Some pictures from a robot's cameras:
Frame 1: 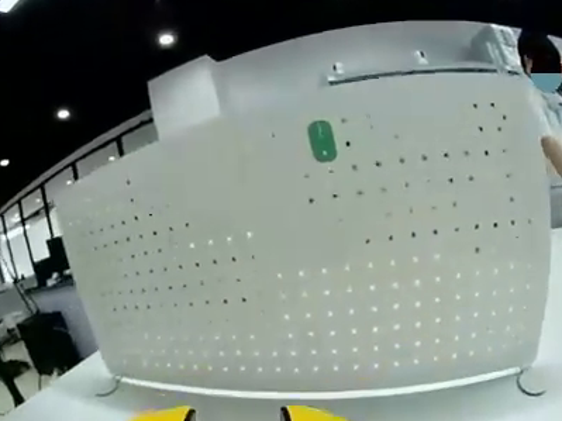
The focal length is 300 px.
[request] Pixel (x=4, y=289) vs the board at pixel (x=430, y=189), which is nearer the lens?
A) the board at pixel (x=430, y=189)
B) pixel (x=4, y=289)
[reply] A
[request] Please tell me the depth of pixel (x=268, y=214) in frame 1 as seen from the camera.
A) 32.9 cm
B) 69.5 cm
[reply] A
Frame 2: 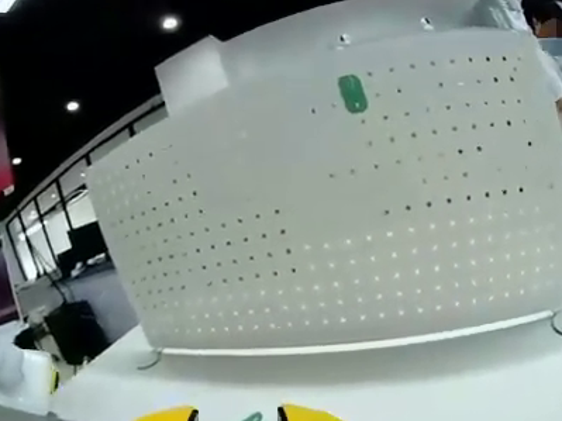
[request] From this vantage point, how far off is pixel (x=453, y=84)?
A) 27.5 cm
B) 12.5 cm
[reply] A
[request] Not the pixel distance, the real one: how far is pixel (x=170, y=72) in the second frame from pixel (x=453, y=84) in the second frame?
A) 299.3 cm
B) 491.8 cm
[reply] A
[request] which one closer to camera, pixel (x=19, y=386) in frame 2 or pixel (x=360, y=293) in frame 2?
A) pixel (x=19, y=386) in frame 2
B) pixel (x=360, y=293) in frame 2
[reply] A
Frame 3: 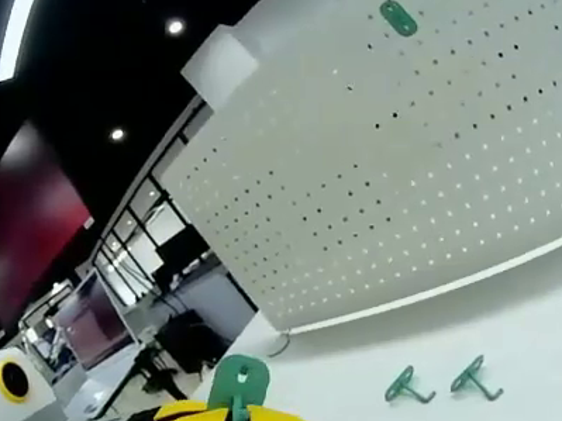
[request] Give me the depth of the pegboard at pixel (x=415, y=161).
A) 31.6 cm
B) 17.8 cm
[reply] A
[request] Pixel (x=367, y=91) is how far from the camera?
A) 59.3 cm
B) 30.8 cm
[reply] B
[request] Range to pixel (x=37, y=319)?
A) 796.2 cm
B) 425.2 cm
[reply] B
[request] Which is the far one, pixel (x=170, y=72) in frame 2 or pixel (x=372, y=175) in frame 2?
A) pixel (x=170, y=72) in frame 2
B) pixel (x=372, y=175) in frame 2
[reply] A
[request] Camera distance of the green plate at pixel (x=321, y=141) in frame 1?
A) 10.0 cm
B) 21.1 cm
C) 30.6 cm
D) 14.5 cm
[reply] C
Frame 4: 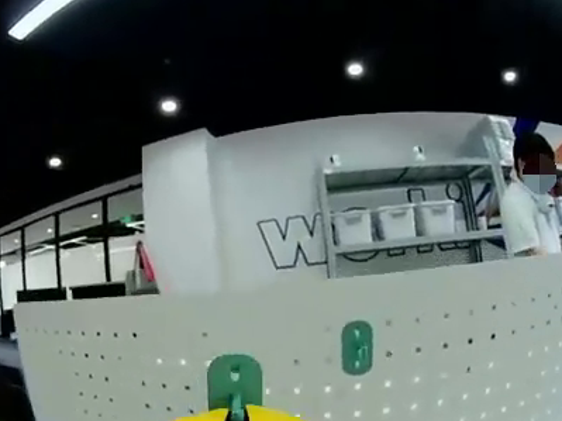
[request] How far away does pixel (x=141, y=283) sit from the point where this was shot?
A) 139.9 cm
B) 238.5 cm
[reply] B
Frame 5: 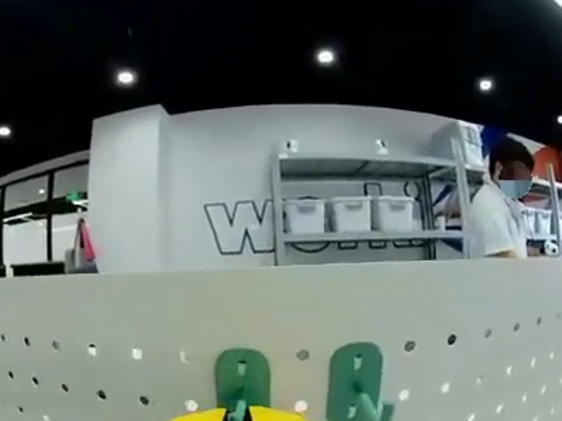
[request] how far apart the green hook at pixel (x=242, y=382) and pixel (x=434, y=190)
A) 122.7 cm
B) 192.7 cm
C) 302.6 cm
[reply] C
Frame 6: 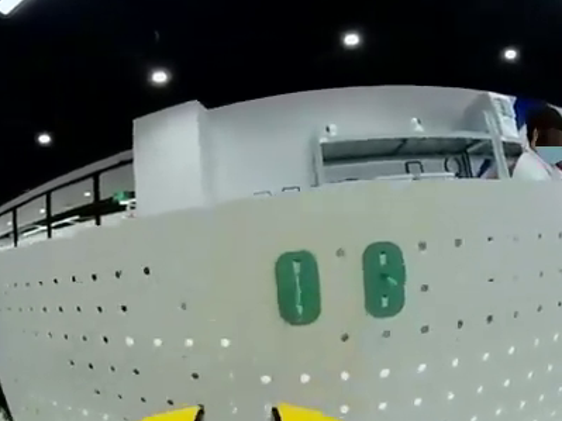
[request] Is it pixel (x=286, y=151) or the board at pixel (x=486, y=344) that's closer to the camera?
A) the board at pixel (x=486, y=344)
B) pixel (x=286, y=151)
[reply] A
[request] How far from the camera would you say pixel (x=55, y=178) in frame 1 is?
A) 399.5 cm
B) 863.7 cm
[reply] A
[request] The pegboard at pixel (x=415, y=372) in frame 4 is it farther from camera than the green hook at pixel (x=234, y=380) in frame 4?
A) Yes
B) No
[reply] A
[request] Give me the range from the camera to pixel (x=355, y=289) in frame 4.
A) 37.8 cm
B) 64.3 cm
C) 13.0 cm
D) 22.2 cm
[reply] D
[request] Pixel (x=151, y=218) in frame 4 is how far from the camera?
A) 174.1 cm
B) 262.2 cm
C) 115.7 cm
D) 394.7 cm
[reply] B
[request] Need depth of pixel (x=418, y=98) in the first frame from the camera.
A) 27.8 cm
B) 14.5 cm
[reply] A
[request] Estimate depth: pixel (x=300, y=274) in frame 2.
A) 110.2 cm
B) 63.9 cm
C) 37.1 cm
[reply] C
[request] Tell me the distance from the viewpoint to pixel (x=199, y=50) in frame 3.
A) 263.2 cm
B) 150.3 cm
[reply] A
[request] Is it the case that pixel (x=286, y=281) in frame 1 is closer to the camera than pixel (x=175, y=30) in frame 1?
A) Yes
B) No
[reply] A
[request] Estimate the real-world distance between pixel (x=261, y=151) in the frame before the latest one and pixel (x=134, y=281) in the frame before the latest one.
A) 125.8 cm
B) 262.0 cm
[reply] B
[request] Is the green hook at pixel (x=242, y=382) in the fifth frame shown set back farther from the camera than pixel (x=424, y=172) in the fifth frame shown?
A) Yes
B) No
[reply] B
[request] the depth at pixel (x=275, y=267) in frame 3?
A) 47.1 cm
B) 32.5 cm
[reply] A
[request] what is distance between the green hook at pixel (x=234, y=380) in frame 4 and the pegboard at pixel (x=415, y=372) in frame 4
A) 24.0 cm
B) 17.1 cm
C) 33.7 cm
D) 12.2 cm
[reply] B
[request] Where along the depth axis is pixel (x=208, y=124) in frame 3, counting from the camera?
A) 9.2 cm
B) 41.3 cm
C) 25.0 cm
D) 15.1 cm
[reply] B
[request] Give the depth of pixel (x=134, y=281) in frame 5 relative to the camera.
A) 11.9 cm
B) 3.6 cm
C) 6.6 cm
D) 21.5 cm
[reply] A
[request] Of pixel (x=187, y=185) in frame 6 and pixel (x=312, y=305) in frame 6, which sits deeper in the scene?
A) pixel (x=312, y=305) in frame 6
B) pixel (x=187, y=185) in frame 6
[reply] B
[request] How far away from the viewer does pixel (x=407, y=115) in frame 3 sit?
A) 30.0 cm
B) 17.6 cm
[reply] A
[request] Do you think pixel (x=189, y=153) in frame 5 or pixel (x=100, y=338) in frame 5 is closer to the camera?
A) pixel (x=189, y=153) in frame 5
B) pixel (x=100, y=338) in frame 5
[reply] B
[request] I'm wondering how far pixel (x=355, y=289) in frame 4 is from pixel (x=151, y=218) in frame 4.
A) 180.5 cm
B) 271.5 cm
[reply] B
